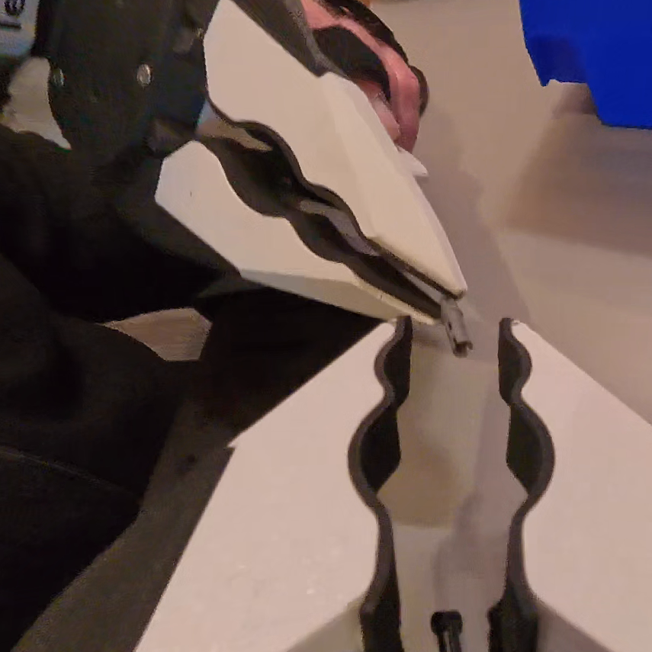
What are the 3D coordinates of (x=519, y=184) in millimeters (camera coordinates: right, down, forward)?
(93, -65, 279)

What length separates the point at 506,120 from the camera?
304 millimetres

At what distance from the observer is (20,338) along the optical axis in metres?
0.323

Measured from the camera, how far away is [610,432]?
0.289ft

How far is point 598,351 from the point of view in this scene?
0.215m

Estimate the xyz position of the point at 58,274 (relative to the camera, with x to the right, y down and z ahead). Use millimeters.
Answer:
(-145, -26, 402)

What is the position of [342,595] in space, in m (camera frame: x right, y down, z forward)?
(0.003, 0.031, 0.069)

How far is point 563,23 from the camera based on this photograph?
225 millimetres

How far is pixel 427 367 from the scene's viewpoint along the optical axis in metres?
0.257

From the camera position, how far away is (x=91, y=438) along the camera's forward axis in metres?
0.306

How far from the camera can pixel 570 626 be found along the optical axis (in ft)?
0.198

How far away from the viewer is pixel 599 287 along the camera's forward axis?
0.748ft
